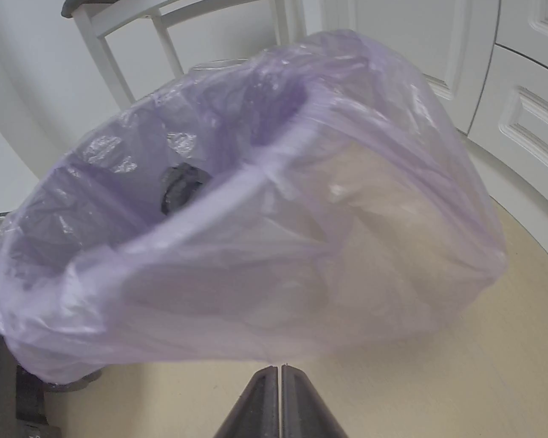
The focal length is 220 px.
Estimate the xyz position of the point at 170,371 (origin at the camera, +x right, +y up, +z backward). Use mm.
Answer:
(-138, -194, -227)

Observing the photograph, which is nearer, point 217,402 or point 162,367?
point 217,402

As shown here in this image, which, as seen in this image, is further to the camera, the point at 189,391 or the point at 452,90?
the point at 452,90

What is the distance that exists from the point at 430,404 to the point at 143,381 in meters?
0.361

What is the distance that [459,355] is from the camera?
0.592ft

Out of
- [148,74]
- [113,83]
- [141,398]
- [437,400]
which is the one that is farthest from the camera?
[148,74]

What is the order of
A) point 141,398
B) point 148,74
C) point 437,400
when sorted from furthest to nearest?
point 148,74, point 141,398, point 437,400

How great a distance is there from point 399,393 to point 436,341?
0.079 m

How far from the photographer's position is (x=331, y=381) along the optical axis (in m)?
0.198

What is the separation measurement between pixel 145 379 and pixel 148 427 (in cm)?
6.5

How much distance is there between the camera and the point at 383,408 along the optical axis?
16.5cm

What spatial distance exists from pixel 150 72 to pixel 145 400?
1.062 m

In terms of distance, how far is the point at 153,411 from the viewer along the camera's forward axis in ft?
0.624

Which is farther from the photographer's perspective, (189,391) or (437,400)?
(189,391)

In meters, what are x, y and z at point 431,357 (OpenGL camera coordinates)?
(0.186, -0.154, -0.189)

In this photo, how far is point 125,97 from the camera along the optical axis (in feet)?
1.072

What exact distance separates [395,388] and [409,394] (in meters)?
0.019

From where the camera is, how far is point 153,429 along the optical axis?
17.3 cm

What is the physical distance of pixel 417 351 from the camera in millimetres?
199

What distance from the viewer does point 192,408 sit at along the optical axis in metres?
0.192

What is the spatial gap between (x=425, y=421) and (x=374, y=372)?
3.28 inches

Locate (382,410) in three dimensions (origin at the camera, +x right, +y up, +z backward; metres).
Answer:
(0.118, -0.198, -0.163)

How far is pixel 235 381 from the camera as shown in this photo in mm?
211
